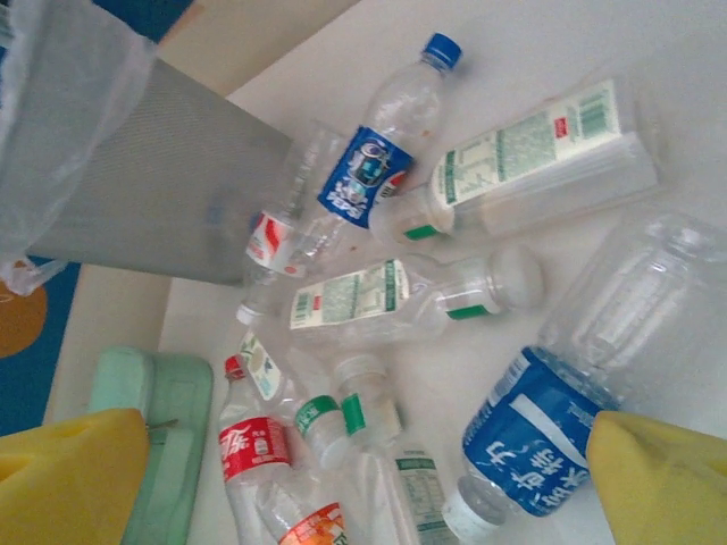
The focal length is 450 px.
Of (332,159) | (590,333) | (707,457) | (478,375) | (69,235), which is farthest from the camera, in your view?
(332,159)

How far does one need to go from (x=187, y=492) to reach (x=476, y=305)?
0.457m

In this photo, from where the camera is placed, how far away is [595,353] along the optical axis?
0.211 metres

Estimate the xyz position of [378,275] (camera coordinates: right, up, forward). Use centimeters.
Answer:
(1.3, -0.2, 32.8)

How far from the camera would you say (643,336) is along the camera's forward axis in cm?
20.1

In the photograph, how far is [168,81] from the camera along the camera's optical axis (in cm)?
38.9

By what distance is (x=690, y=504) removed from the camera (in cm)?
6.7

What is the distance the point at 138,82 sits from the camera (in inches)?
14.20

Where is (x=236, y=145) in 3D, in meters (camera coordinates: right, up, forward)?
(-0.126, 0.129, 0.452)

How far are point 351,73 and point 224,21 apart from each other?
258 mm

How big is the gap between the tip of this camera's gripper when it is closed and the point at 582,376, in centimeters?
16.1

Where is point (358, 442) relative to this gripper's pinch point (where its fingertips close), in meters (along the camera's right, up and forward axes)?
(-0.003, -0.087, 0.223)

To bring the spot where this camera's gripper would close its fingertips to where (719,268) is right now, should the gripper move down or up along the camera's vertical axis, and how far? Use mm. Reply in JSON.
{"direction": "up", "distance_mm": 36}

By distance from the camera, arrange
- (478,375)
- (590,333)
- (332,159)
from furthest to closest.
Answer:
(332,159), (478,375), (590,333)

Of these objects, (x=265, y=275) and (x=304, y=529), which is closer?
(x=304, y=529)

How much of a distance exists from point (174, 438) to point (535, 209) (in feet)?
1.567

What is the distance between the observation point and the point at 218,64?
72.9 centimetres

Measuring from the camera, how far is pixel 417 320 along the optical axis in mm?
307

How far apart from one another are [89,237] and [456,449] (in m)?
0.345

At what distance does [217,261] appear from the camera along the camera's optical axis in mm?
498

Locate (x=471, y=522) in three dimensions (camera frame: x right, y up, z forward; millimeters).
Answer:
(62, -140, 247)

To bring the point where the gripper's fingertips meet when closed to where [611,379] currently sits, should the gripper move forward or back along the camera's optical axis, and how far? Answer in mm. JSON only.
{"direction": "forward", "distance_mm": 115}

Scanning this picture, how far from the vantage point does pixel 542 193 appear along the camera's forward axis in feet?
0.850

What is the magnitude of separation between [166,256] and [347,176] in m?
0.206

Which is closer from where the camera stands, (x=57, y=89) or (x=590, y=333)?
(x=590, y=333)

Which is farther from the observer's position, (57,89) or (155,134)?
(155,134)

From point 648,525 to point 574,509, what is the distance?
21.0 centimetres
